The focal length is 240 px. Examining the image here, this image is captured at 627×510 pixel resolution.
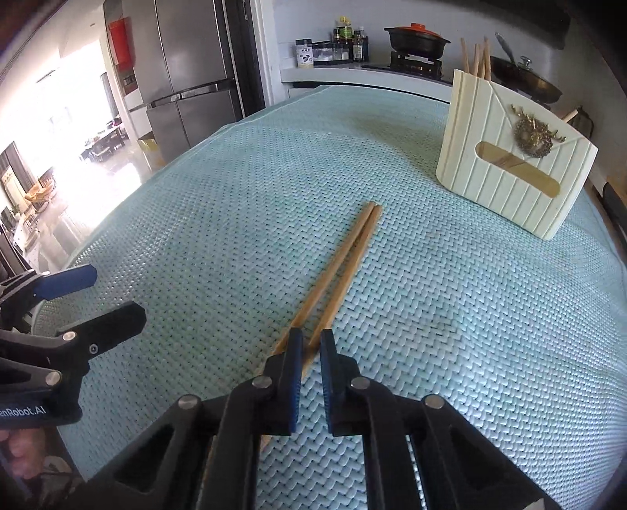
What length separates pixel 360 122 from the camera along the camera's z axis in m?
0.33

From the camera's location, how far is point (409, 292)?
0.475ft

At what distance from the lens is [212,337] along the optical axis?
13.5 cm

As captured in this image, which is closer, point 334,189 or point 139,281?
point 139,281

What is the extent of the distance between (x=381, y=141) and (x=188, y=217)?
0.838ft

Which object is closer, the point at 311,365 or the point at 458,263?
the point at 311,365

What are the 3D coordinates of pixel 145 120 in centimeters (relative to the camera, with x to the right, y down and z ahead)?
(-145.8, -134.7, 145.0)

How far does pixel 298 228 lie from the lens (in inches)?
7.33

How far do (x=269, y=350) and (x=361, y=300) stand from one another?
0.204 ft

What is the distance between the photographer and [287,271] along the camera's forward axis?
162mm

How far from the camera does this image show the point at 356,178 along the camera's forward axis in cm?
22.5

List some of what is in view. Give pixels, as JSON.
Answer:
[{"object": "holder", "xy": [513, 165]}]

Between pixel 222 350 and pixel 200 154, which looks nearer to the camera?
pixel 222 350

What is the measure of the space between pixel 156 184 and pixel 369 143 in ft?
0.96

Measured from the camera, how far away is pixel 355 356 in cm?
12.5

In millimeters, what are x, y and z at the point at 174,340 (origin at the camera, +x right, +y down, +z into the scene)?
(-88, 45, 134)

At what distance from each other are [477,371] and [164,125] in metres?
1.56

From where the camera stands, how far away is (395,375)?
113mm
